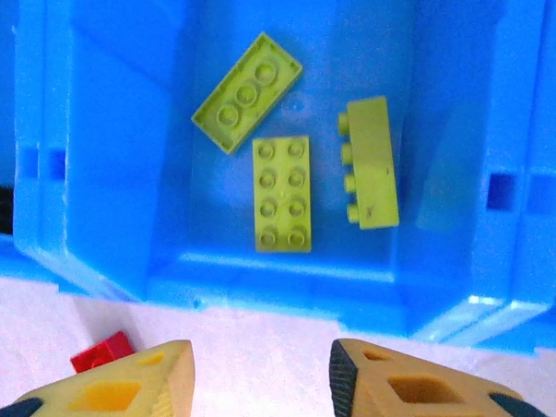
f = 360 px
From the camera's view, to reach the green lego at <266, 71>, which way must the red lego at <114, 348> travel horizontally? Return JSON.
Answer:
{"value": "right"}
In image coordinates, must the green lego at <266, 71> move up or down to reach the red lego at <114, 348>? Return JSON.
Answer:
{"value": "down"}
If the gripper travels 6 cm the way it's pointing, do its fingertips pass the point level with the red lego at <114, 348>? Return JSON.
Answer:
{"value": false}
